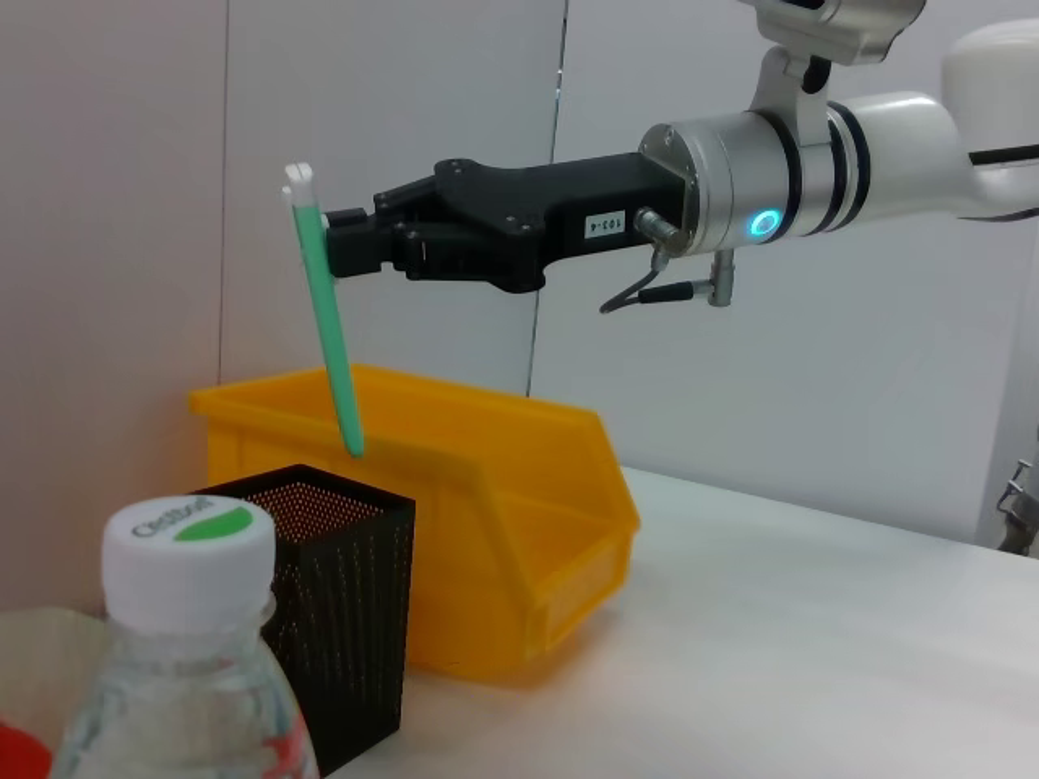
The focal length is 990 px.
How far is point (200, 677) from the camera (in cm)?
19.2
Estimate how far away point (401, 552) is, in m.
0.423
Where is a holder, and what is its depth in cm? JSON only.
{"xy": [331, 615], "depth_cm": 39.3}
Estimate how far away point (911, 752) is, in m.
0.475
